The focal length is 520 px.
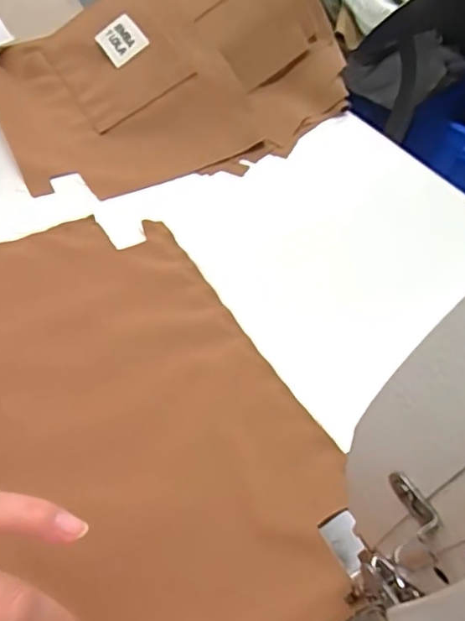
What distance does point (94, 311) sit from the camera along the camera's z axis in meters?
0.387

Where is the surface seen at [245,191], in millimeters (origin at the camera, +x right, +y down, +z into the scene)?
(8, -109, 538)

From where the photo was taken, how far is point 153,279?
0.418 m

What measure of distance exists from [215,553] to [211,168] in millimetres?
365

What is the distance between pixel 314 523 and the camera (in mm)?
300

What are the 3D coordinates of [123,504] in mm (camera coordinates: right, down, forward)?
(-62, 112, 281)

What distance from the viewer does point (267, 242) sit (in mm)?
552

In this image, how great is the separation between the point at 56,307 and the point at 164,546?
7.75 inches

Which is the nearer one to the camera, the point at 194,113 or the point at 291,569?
the point at 291,569

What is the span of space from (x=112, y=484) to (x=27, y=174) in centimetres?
32.0

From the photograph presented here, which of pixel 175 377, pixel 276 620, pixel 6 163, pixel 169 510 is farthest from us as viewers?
pixel 6 163

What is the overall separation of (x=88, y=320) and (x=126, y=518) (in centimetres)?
16.0

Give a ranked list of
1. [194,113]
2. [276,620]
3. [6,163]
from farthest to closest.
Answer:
[194,113], [6,163], [276,620]

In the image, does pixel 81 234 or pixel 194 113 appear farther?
pixel 194 113

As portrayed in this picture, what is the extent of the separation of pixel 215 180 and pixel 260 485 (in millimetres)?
316

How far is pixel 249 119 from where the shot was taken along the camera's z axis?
556 millimetres

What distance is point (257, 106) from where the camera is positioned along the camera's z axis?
573 mm

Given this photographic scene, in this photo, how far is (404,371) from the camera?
0.498ft

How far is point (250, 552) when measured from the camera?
27.9cm

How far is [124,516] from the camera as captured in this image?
276mm

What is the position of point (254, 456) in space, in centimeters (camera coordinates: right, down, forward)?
(1.3, 9.2, 32.4)

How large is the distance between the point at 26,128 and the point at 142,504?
412 millimetres

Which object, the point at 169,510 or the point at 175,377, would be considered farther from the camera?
the point at 175,377
